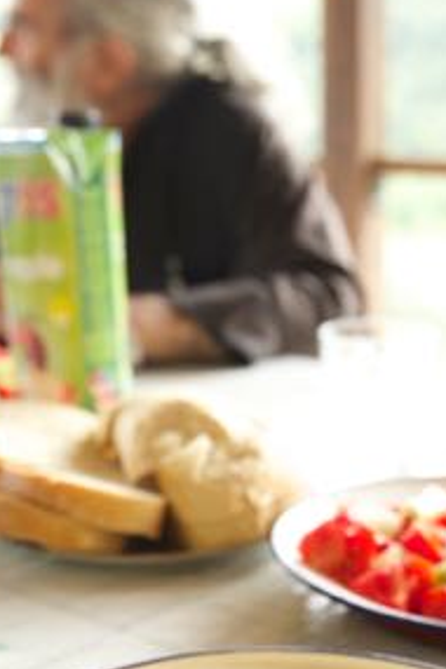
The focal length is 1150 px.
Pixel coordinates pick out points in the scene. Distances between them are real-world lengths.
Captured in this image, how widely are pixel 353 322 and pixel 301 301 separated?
519mm

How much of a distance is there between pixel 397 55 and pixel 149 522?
2965 millimetres

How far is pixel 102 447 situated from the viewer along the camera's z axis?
1.11 meters

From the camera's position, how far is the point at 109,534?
3.18 ft

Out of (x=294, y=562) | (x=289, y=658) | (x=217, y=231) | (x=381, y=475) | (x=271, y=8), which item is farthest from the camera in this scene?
(x=271, y=8)

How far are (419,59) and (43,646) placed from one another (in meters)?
3.26

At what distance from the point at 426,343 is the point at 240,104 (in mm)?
1159

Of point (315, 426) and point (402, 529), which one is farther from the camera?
point (315, 426)

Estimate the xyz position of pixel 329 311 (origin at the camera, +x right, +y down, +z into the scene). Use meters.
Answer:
(0.17, -0.04, 1.90)

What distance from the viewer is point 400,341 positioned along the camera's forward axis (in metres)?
1.28

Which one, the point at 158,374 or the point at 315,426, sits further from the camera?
the point at 158,374

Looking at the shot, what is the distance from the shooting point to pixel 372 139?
324cm

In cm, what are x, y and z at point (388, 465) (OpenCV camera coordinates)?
(18, 14, 121)

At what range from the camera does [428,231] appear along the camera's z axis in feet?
12.1

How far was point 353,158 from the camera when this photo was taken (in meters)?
3.23

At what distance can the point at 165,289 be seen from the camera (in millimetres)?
2380

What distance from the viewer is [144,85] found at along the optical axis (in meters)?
2.37

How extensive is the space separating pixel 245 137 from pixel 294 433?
1083 mm

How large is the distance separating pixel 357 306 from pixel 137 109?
0.69 metres

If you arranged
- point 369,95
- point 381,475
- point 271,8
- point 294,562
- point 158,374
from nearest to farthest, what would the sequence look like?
point 294,562, point 381,475, point 158,374, point 369,95, point 271,8

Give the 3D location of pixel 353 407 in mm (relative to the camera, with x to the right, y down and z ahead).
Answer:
(149, 83, 1309)

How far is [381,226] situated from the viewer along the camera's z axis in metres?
3.35

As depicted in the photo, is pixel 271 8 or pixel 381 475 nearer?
pixel 381 475
